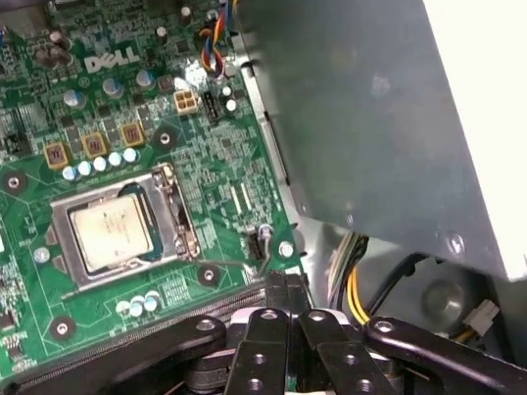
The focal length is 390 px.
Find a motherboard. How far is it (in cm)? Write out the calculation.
Pixel: (119, 208)
Endpoints: (34, 37), (130, 331)
Size in the image = √((130 − 34)² + (331 − 37)²) = 309 px
Real size ≈ 15.6 cm
Depth = focal length × real size ÷ size in the image = 390 × 15.6 ÷ 309 = 19.7 cm
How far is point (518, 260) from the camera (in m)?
0.077
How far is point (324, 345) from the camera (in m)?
0.096
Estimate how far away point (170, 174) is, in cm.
19.9
